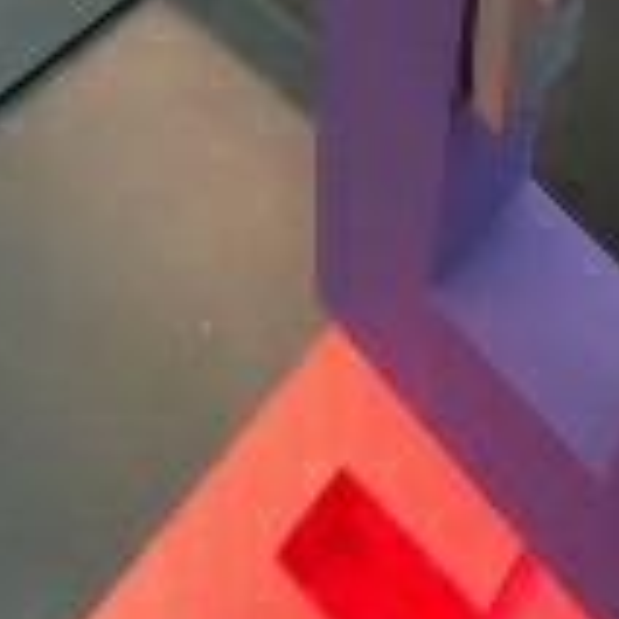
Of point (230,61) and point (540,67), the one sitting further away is point (230,61).
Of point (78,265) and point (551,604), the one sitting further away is point (78,265).
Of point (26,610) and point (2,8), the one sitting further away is point (2,8).
